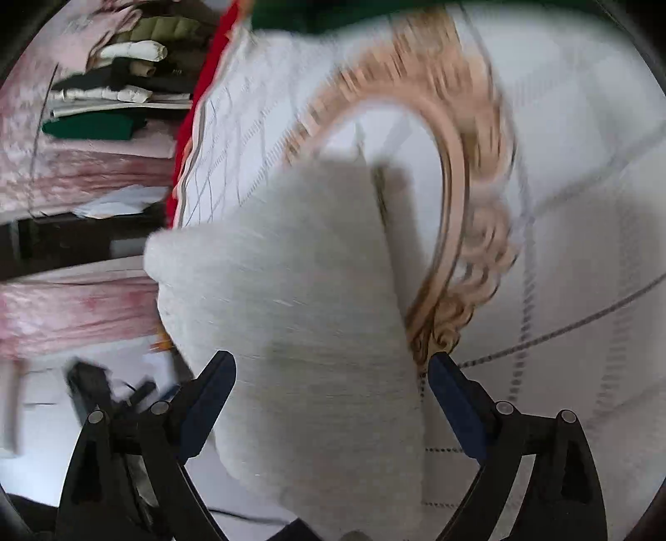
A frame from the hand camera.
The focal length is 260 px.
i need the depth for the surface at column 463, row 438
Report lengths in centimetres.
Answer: 7.0
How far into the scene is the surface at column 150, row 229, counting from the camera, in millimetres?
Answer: 1560
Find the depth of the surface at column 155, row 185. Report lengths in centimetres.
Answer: 120.5
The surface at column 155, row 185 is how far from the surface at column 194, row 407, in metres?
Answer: 1.657
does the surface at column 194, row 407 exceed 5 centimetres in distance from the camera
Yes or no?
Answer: Yes.
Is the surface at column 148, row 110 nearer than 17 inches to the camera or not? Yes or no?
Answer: No.
